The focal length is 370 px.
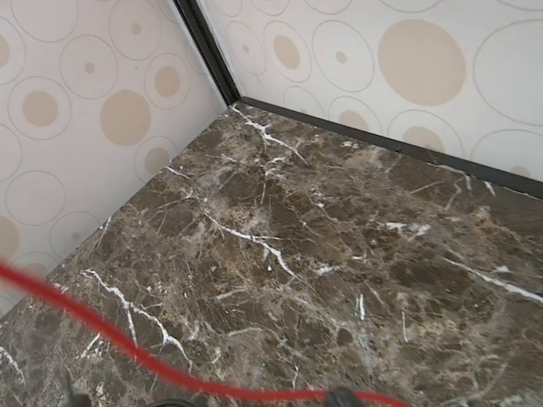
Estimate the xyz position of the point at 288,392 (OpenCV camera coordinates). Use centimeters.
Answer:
(1.3, 17.1, 37.2)

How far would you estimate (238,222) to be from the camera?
0.544m

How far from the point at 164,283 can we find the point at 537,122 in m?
0.463

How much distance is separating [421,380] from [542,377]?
8.2 cm

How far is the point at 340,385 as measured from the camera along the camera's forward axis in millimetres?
362

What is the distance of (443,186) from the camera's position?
18.18 inches

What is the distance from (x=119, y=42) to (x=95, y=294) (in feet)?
1.398

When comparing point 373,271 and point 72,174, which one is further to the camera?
point 72,174

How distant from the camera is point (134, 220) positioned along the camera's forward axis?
2.110ft

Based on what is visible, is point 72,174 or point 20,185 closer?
point 20,185

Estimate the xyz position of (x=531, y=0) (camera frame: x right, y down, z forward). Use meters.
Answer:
(0.210, -0.158, 0.346)

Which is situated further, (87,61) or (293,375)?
(87,61)

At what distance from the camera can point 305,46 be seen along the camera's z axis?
22.57 inches

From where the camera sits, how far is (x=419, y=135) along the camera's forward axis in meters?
0.530

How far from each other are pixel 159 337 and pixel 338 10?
0.449 metres

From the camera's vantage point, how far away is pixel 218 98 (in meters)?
0.827

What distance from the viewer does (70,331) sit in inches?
20.67

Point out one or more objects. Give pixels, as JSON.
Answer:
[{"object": "red cord", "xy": [1, 264]}]
